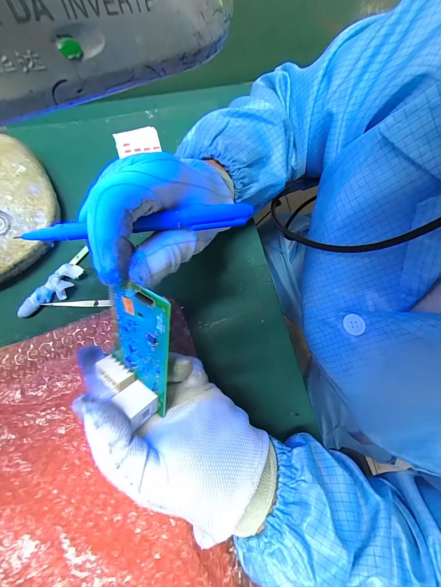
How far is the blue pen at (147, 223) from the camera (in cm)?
14.9
